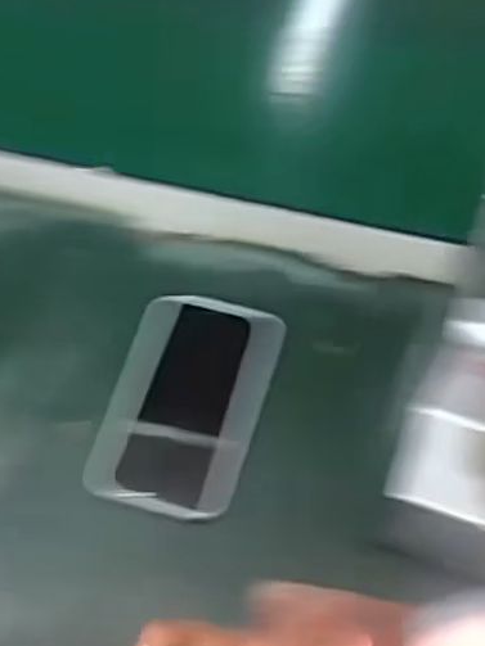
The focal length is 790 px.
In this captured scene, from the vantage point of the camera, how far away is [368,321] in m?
0.514

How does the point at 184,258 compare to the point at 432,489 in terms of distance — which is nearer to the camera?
the point at 432,489

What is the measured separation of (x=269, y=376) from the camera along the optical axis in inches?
19.56

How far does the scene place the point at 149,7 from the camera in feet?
2.185

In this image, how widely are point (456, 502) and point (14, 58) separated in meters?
0.479

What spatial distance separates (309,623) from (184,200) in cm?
31.0

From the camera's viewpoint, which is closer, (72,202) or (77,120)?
(72,202)

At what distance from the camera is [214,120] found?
2.379 feet

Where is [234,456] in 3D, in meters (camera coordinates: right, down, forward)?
(-0.005, 0.080, 0.471)

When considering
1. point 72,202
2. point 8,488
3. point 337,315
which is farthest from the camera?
point 72,202

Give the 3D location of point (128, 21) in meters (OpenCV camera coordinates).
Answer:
(-0.093, -0.242, 0.664)

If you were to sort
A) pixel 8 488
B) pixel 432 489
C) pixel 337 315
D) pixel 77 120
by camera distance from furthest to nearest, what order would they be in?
1. pixel 77 120
2. pixel 337 315
3. pixel 8 488
4. pixel 432 489

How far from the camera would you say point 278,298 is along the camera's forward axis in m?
0.524

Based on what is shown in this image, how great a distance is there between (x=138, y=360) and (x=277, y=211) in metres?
0.150

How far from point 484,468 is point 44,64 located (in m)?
0.466

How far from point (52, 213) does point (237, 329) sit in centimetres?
15.9

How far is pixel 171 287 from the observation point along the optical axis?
20.95 inches

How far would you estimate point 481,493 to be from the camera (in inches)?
15.52

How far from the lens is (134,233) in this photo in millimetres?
553

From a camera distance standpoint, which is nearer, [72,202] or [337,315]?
[337,315]

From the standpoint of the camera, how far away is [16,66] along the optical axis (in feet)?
2.105

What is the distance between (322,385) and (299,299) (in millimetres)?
62

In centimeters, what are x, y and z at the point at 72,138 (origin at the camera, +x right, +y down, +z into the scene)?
(-14.2, -15.4, 67.5)
